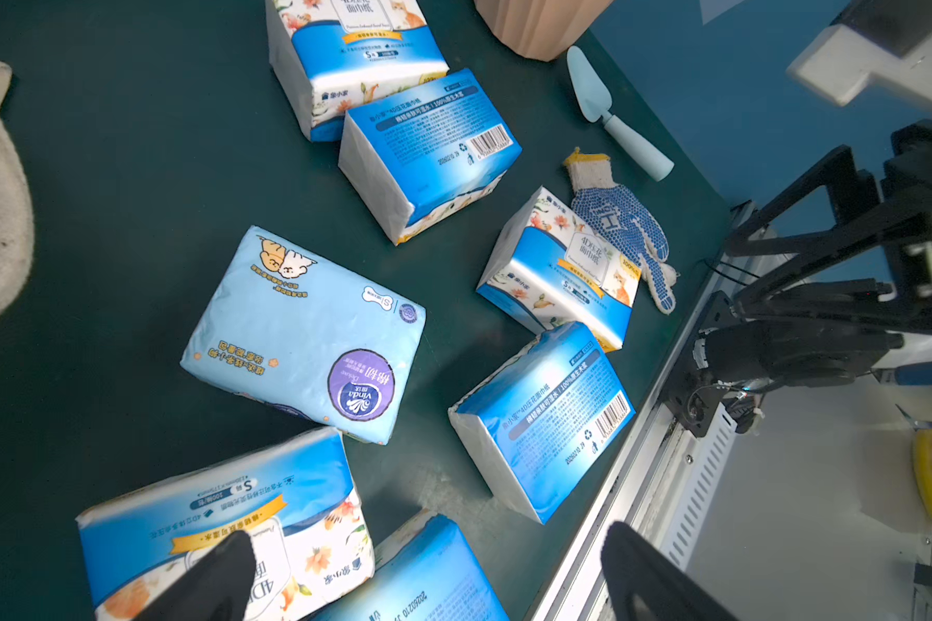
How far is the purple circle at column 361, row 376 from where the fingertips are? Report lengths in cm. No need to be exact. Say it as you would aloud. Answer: fourteen centimetres
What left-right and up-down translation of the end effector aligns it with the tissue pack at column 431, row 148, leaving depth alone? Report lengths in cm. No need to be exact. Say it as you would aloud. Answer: right by zero centimetres, up by eight centimetres
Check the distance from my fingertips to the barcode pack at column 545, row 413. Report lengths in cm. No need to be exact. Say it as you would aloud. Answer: nineteen centimetres
